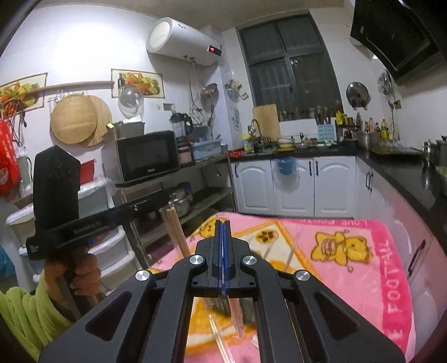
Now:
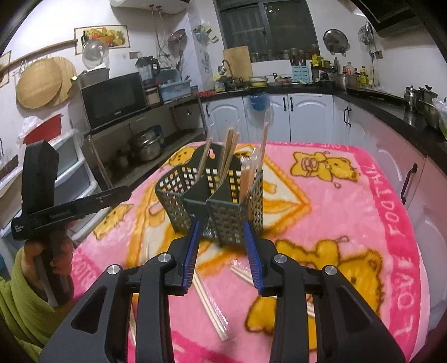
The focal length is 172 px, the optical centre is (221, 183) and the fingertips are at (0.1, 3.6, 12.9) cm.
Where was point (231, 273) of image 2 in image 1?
[250, 344]
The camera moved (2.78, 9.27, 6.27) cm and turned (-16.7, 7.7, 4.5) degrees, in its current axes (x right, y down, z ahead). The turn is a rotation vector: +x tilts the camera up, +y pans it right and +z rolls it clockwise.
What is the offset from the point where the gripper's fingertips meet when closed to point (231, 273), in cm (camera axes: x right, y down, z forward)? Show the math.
In image 1: (250, 344)
Lens distortion: too large to triangulate
Estimated depth ≈ 24.6 cm
Right of the camera ≈ 1.5 cm
Down from the camera ≈ 14.2 cm
From the fingertips = (right, down, depth) − fingertips = (1.5, 14.2, 24.6) − (0.1, 3.6, 12.9) = (1.4, 10.6, 11.7) cm
Would the fingertips close on that exact spot? no
